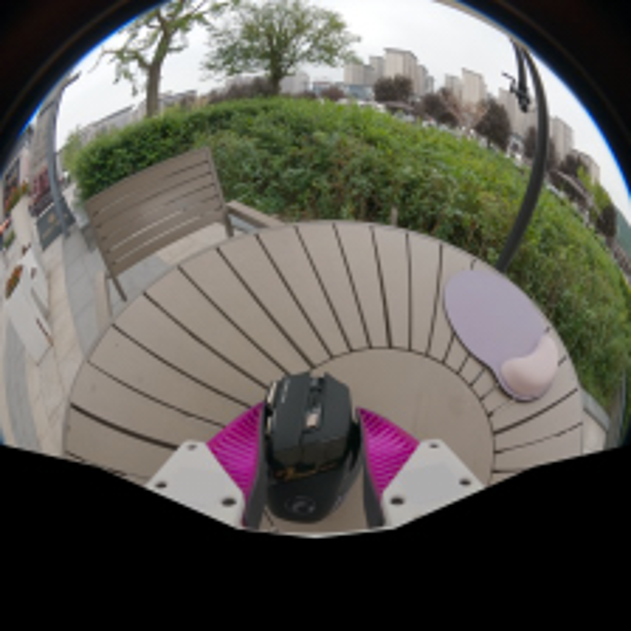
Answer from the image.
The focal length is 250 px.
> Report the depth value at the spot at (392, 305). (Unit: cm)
31.5 cm
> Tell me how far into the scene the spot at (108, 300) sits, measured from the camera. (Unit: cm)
49.6 cm
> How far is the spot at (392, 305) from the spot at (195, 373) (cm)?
25.6 cm
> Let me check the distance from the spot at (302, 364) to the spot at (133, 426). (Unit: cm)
20.6 cm
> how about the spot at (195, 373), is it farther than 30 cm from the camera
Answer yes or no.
no
